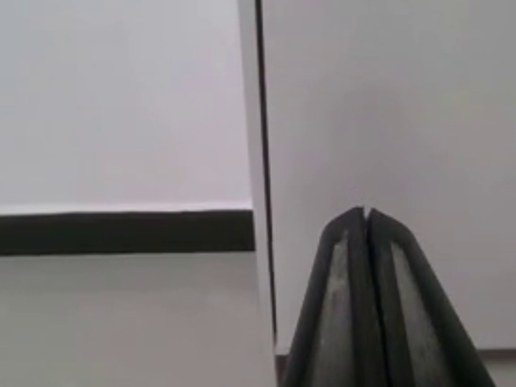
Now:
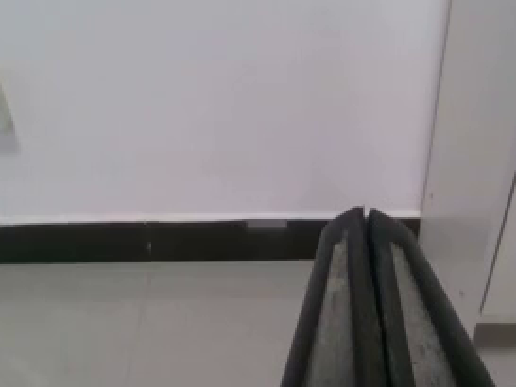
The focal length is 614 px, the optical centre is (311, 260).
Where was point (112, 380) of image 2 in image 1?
out of view
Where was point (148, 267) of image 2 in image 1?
out of view
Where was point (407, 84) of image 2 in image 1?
[215, 62]
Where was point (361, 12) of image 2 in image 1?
out of view
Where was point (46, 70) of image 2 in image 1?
out of view
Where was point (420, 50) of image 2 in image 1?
[223, 23]
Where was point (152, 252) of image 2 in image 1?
out of view
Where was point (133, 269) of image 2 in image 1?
out of view
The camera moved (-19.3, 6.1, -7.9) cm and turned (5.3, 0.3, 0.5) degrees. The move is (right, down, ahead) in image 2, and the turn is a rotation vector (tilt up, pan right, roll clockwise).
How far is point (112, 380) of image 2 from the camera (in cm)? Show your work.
In image 1: out of view, so can't triangulate
Depth ≈ 65.1 cm
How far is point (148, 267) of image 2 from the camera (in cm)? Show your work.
In image 1: out of view, so can't triangulate
Depth ≈ 76.4 cm
